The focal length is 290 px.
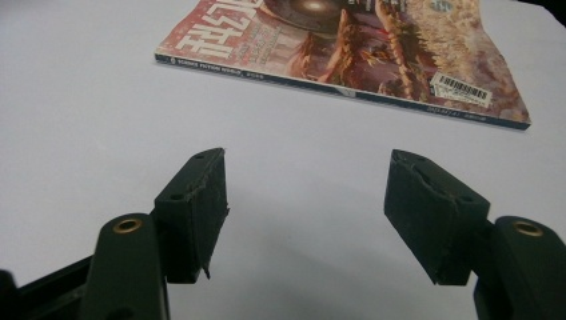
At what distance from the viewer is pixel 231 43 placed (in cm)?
22.1

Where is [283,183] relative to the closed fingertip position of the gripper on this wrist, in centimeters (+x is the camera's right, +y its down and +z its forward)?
(-0.8, 0.6, 3.8)

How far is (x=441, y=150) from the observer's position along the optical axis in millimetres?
175

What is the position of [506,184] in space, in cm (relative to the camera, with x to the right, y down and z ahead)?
(12.7, 1.4, 16.3)

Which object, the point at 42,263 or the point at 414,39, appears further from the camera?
the point at 414,39

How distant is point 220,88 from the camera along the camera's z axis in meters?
0.20

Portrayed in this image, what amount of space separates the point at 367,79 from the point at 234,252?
0.15 metres

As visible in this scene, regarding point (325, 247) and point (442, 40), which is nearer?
point (325, 247)

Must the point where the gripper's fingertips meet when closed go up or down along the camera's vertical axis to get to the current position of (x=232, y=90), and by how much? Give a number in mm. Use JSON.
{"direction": "up", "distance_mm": 54}

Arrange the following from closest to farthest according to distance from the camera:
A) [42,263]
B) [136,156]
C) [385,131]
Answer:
[42,263], [136,156], [385,131]

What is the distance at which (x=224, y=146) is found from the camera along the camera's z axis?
0.536ft

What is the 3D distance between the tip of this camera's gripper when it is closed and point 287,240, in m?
0.04

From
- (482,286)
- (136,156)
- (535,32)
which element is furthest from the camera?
(535,32)

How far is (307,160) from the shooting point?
0.530 ft

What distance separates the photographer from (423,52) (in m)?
0.23

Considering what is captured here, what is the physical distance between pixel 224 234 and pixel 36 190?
0.09 m

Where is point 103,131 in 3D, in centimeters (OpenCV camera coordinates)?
(-10.1, -1.6, 16.3)

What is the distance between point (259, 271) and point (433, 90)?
17.2 centimetres

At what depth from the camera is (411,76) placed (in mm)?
212

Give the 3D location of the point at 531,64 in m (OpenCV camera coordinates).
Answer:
(0.217, -0.083, 0.251)

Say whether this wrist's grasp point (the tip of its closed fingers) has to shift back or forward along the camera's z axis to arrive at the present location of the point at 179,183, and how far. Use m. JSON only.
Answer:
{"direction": "back", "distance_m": 0.038}

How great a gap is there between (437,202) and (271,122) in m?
0.12

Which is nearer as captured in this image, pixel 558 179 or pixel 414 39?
pixel 558 179

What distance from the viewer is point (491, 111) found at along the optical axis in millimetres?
195

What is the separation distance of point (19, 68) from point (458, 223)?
0.859 feet

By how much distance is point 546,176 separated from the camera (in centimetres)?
16.9

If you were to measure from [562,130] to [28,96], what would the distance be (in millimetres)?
348
